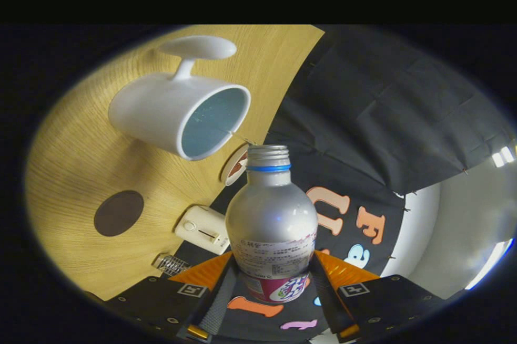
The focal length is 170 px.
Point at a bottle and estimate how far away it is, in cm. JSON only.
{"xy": [271, 215], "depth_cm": 9.5}
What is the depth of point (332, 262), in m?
0.111
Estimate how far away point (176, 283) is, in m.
0.074
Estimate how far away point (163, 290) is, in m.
0.064
